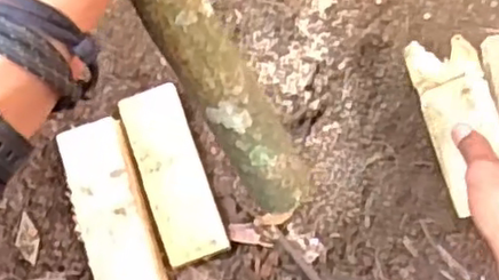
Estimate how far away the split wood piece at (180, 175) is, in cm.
61.8
